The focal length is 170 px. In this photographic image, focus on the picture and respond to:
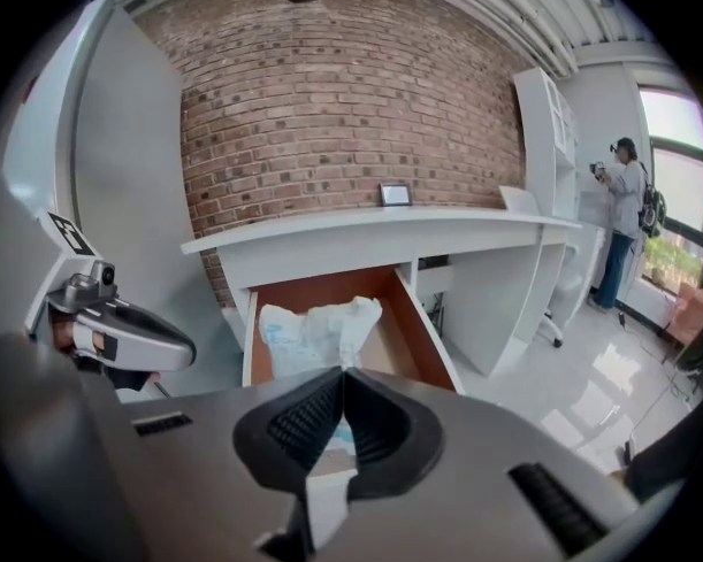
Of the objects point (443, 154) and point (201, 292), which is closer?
point (201, 292)

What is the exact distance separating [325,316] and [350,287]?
248mm

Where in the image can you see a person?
(620,223)

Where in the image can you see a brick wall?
(334, 114)

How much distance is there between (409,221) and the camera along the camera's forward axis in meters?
0.267

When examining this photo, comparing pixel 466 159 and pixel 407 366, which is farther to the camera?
pixel 466 159

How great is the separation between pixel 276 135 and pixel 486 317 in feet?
3.971

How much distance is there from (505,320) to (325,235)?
78.3 centimetres

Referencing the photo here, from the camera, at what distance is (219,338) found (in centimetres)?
66.2

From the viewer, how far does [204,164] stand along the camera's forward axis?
1.713 ft

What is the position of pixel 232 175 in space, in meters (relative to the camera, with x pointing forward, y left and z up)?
(0.580, 0.497, 0.448)

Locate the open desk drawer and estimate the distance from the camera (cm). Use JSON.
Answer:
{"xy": [404, 313], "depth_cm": 34.6}

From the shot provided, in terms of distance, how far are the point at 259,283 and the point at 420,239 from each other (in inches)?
10.91

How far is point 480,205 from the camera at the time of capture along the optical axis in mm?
946

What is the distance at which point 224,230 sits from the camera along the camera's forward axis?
65.7 cm

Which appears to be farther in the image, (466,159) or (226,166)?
(466,159)

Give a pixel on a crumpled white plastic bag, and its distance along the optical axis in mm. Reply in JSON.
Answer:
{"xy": [316, 330], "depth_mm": 123}

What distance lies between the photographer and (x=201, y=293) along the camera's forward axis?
0.591 metres

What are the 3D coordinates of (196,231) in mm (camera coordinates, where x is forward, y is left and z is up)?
(616, 705, 227)

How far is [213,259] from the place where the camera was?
0.686 m

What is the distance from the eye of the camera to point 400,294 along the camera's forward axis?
348mm
